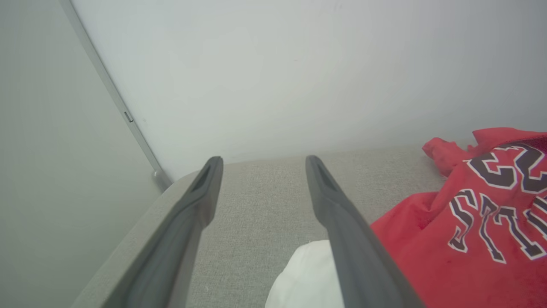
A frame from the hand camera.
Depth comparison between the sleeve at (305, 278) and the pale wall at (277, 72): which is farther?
The pale wall is the more distant one.
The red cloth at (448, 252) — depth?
Depth: 18 cm.
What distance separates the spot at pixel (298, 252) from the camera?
About 23 cm.
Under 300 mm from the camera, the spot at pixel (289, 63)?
no
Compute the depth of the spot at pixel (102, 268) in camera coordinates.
Approximately 29 cm.
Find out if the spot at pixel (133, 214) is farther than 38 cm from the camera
yes
